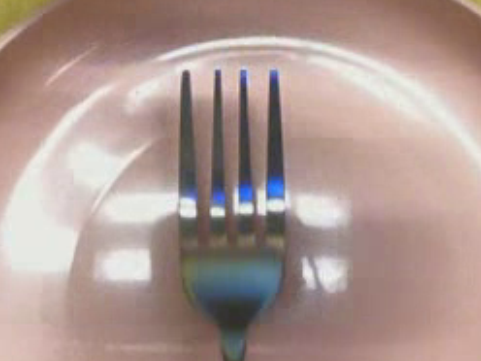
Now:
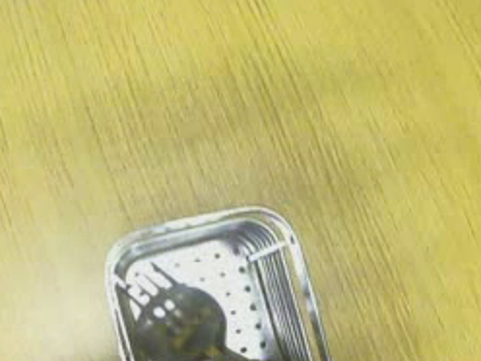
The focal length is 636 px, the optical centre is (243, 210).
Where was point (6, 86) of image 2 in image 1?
out of view
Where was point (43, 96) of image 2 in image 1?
out of view
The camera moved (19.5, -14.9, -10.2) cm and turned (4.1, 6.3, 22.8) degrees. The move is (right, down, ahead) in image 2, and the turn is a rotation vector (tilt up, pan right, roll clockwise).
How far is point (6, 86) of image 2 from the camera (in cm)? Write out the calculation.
Match in image 1: out of view, so can't triangulate
Depth by eye ≈ 34.2 cm
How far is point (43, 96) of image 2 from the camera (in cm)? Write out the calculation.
Match in image 1: out of view, so can't triangulate
Depth by eye ≈ 34.4 cm
